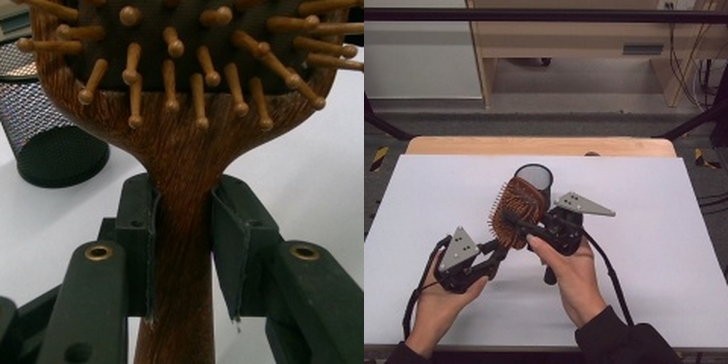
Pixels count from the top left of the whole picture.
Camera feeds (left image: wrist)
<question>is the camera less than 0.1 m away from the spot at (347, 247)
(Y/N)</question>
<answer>N</answer>
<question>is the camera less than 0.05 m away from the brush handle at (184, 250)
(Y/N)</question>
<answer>N</answer>
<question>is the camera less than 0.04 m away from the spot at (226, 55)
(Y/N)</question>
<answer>N</answer>
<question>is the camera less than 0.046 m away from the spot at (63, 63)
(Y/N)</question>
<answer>N</answer>
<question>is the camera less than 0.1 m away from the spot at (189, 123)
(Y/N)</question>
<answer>Y</answer>
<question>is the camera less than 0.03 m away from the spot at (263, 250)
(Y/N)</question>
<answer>N</answer>
